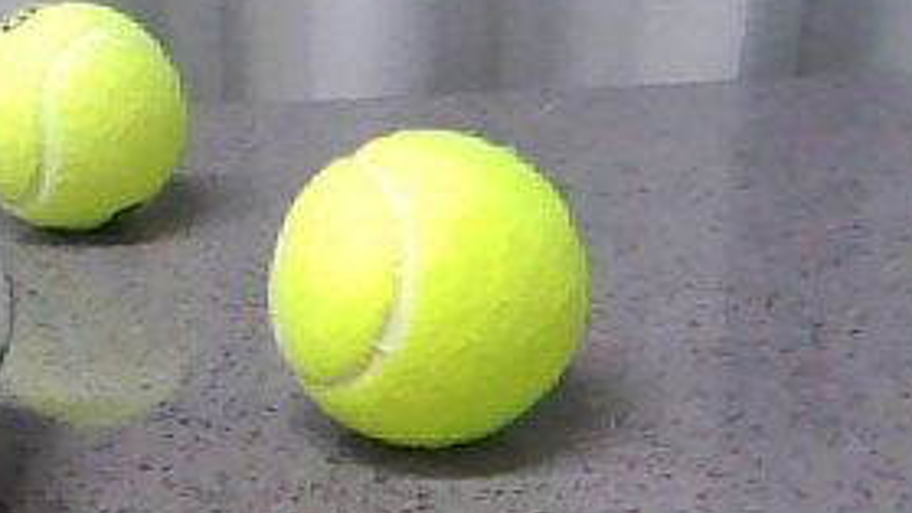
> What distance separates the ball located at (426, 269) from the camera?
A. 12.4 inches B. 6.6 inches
A
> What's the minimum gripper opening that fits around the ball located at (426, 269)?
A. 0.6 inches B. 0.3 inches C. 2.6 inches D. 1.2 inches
C
